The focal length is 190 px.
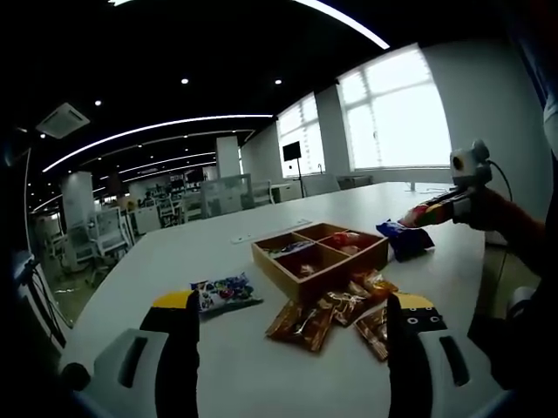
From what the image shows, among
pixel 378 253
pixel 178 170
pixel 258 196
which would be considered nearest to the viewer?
pixel 378 253

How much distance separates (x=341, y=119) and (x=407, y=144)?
1.271 metres

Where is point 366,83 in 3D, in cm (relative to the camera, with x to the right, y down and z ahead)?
(121.6, -203.9, 221.5)

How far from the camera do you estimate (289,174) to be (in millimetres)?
4447

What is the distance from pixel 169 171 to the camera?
206.97 inches

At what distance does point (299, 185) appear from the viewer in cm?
376.8

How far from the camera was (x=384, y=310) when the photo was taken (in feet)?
0.572

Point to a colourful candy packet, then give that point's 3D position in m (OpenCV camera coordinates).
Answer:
(225, 293), at (-0.099, 0.126, 0.245)

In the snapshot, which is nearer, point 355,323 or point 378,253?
point 355,323

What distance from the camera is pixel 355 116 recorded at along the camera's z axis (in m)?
2.626

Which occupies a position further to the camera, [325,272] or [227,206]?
[227,206]

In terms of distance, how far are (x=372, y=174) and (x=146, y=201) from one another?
20.469 ft

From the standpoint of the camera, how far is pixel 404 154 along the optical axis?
210.1cm

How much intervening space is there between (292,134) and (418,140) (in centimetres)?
301.2

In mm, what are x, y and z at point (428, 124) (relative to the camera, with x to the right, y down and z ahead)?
(1760, -1092, 1644)

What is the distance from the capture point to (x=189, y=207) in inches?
128.34

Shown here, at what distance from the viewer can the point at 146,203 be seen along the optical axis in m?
4.540

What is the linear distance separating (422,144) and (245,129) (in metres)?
4.766
